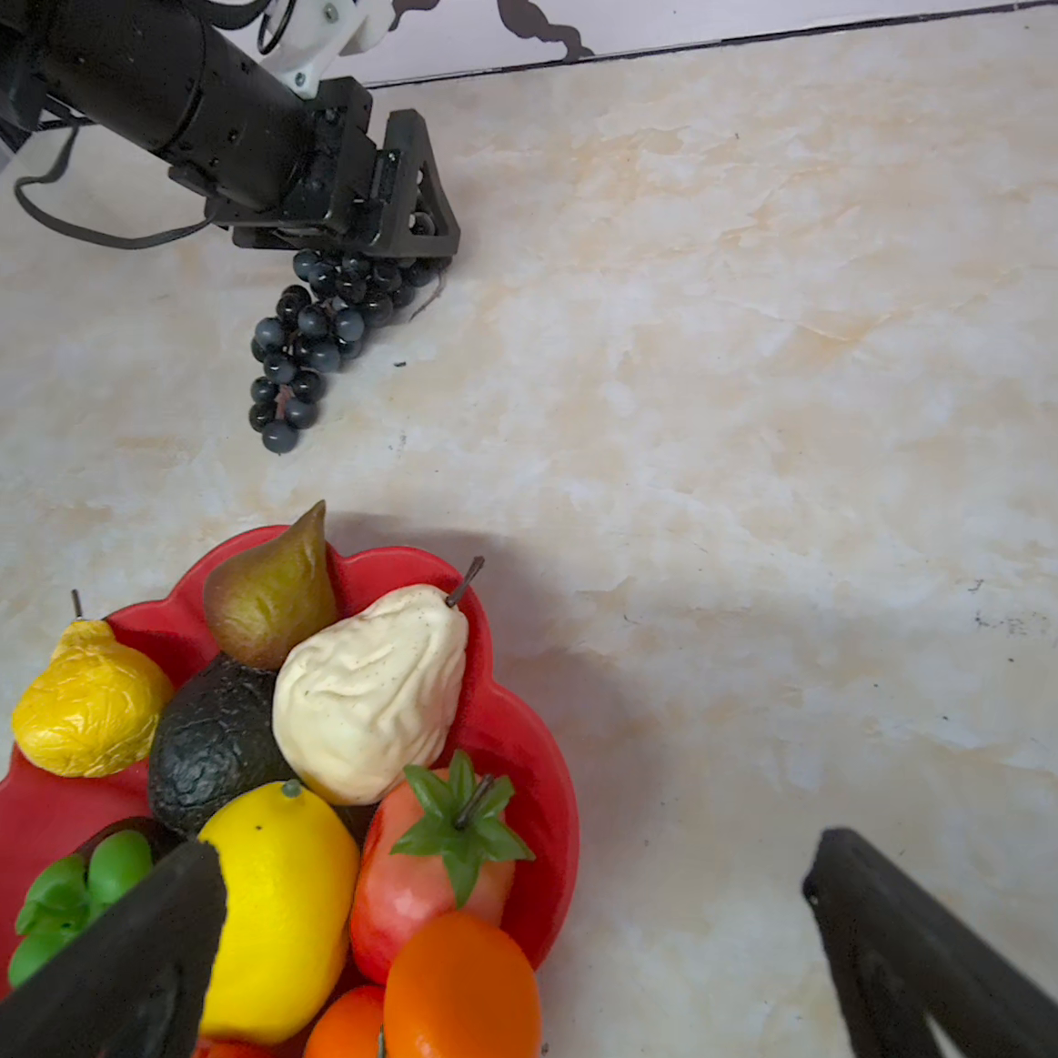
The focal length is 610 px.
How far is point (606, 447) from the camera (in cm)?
32.5
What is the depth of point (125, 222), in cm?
53.8
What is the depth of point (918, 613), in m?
0.254
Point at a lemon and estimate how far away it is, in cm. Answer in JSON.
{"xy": [288, 851], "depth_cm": 20.0}
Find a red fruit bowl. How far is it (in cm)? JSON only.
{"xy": [40, 812], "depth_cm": 26.2}
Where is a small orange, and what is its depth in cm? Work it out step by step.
Pixel: (464, 991)
Endpoints: (386, 1001), (539, 1001)
Size in pixels = 539 - 386 = 153 px
Actual size: about 4.1 cm
Distance = focal length * actual size / size in pixels = 610 * 4.1 / 153 = 16.3 cm
